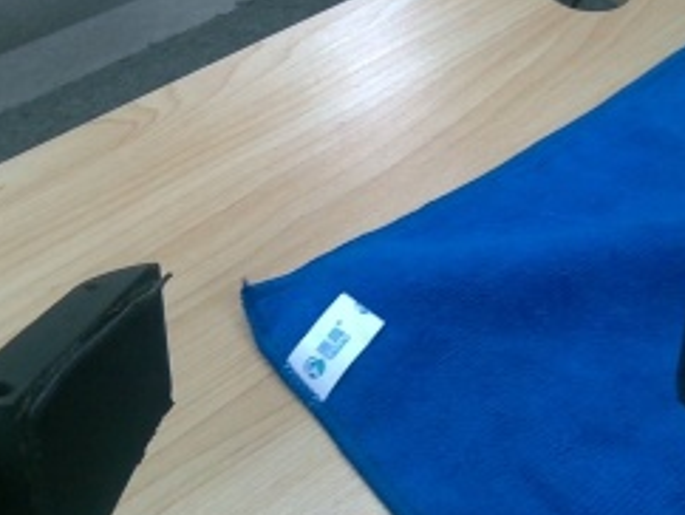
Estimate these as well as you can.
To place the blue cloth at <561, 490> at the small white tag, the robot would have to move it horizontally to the left in the image.
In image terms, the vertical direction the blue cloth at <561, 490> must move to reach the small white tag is up.
